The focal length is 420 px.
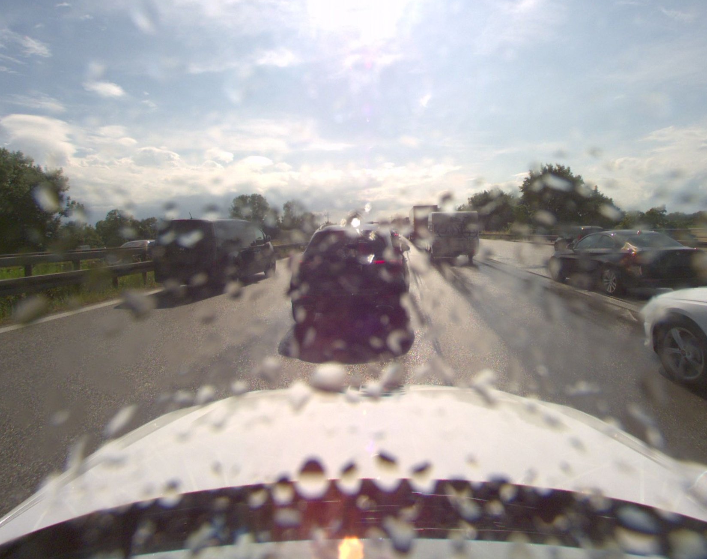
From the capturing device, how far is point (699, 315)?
3.68 metres

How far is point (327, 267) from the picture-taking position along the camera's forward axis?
606 centimetres

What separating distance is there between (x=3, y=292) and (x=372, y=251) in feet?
23.8

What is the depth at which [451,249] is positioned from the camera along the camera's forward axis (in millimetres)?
19001

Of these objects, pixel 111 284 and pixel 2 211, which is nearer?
pixel 111 284

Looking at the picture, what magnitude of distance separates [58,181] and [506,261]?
4063 centimetres

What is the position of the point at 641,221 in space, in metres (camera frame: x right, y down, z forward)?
(28.84, -5.77, 40.28)

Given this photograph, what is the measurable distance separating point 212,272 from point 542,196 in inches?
1778

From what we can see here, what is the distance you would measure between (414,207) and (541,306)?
120ft

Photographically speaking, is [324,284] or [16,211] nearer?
[324,284]

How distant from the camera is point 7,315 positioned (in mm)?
8041

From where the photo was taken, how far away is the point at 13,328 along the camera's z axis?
24.0 ft

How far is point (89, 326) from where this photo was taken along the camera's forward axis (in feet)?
23.7

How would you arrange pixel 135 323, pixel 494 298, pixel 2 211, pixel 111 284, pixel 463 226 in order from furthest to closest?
pixel 2 211 → pixel 463 226 → pixel 111 284 → pixel 494 298 → pixel 135 323

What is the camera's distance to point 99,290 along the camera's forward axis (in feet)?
36.0

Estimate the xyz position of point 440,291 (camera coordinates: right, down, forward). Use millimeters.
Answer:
(2162, 257, 10267)

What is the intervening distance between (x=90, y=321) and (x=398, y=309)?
5.59 metres

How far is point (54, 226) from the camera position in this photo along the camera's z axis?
37.7 meters

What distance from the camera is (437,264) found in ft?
63.2

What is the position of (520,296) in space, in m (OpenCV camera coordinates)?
(3.76, 0.33, 9.33)

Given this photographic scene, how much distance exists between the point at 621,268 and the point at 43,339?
1054 cm

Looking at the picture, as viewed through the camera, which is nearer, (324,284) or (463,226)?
(324,284)

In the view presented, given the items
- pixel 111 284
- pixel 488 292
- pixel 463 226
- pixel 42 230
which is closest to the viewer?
pixel 488 292
